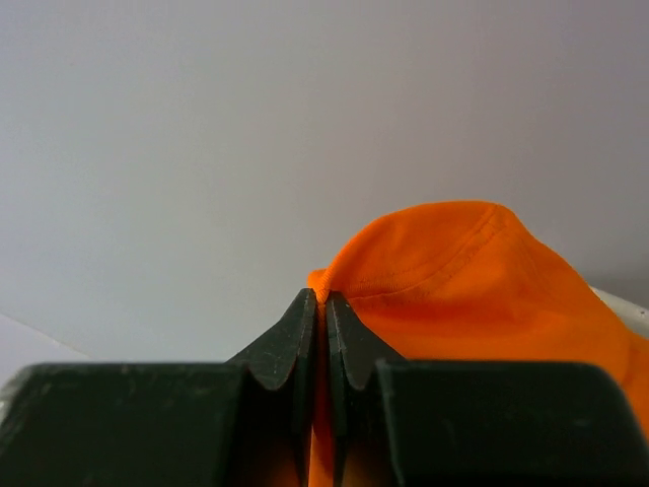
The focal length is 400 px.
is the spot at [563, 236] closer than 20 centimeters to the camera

No

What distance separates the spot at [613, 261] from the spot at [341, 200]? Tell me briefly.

About 27.2 centimeters apart.

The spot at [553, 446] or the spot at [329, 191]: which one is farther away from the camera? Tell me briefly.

The spot at [329, 191] is more distant.

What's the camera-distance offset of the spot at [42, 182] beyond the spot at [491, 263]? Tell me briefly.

Around 28.8 centimeters, I think.

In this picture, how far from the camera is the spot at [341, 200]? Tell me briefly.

That's 41.2 centimeters.

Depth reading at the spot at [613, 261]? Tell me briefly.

About 38.4 centimeters.

